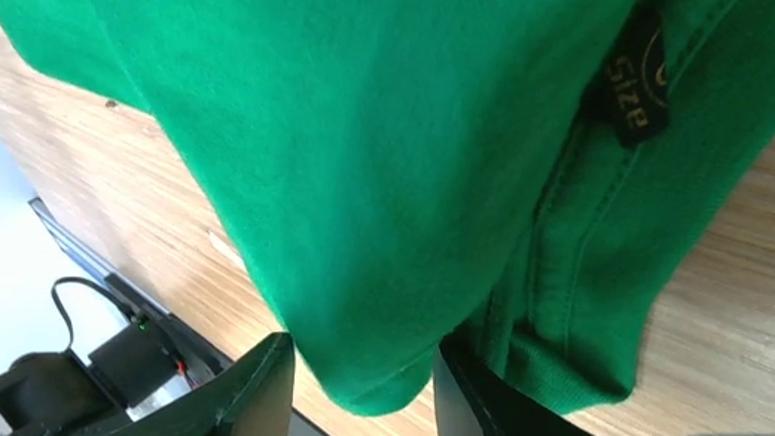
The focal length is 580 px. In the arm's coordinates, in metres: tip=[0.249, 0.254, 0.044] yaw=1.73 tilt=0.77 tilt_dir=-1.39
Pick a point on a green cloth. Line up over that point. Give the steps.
Green cloth: pixel (366, 84)
Going straight down, the gripper lands at: (360, 346)
Offset right in the image: about 0.003 m
Offset up in the image: about 0.077 m
Image right, in the arm's axes = (cos(yaw), sin(yaw)) = (cos(1.73), sin(1.73)) = (-0.159, 0.987)
Image up, in the arm's axes = (-sin(yaw), cos(yaw)) = (-0.987, -0.159)
Move = offset right * image right + offset up * image up = 0.003 * (-0.159, 0.987) + 0.077 * (-0.987, -0.159) = (-0.076, -0.009) m
New position = tip + move = (0.249, 0.254) + (-0.076, -0.009) = (0.173, 0.245) m
Distance to move = sqrt((-0.076)^2 + (-0.009)^2) = 0.077 m
Lined up already (within 0.02 m)? 0.077 >= 0.02, so no
